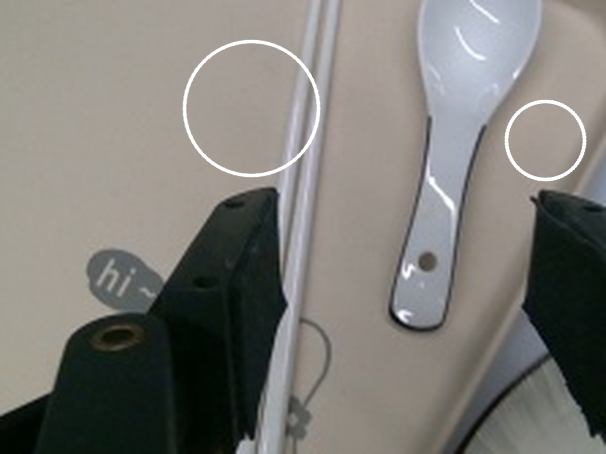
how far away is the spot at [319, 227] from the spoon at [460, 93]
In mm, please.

66

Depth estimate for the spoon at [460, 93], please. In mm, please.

197

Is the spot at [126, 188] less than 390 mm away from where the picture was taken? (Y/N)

Y

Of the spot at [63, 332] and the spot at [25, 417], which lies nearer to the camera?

spot at [25, 417]

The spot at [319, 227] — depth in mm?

199

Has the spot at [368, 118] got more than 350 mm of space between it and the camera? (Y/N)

N

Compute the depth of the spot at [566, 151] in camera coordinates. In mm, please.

195

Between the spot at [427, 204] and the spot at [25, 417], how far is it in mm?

140

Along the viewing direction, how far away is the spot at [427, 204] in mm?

187

